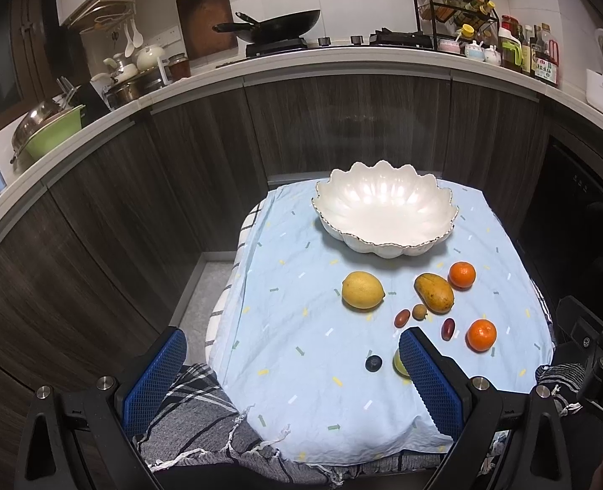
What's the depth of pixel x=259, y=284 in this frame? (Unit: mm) 433 millimetres
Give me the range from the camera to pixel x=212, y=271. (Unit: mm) 1159 millimetres
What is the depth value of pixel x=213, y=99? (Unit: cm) 65.4 centimetres
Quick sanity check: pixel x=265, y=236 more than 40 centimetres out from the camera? yes
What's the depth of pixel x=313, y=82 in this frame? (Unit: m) 0.605 metres
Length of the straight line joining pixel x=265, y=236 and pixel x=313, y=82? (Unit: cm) 44.9 centimetres
